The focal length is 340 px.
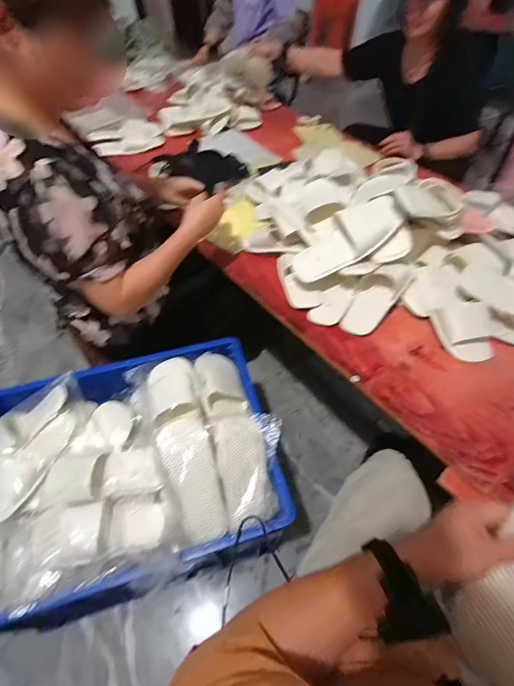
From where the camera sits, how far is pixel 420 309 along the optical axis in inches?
31.58

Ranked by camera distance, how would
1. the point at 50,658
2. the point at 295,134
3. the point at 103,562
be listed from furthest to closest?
1. the point at 295,134
2. the point at 50,658
3. the point at 103,562

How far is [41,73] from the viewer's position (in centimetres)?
59.4

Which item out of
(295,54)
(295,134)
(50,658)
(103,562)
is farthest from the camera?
(295,54)

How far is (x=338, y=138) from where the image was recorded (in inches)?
55.94

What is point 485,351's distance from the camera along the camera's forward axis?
73.5 cm

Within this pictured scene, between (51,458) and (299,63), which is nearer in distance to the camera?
(51,458)

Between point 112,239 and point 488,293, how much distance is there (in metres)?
0.823

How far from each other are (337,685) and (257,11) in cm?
261.9

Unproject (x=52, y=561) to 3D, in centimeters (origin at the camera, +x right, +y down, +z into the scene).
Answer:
(-36.9, 39.4, 62.4)

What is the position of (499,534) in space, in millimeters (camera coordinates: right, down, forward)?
(257, 203, 360)

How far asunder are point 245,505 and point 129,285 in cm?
51.9

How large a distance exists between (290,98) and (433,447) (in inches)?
90.49

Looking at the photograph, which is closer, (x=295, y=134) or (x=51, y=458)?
(x=51, y=458)

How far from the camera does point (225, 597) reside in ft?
3.031

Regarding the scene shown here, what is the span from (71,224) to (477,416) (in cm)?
83.7

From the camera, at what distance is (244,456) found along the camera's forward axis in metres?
0.708

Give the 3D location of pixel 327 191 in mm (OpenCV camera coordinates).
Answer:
(188, -404, 908)

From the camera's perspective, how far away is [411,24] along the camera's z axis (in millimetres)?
1273

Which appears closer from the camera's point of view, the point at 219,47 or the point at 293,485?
the point at 293,485

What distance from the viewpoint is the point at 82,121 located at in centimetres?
155.2

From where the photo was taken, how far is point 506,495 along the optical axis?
0.571m

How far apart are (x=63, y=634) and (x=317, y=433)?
88.2cm
